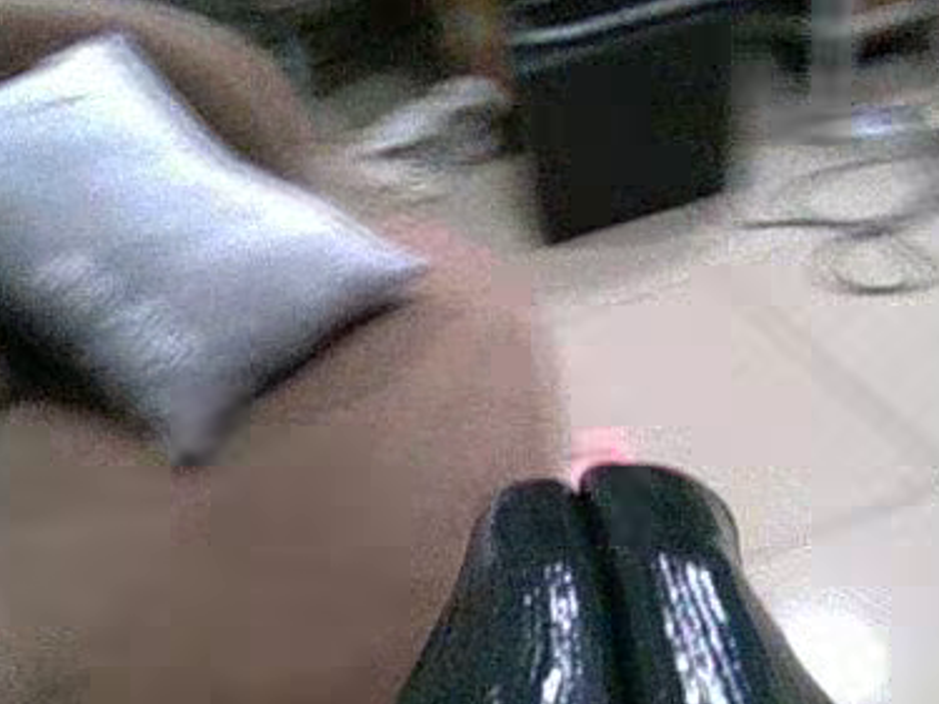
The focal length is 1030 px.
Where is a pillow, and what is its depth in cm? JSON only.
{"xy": [121, 236], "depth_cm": 81.7}
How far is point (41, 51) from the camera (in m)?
1.00
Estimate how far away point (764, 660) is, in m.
0.07
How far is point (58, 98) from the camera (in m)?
0.89
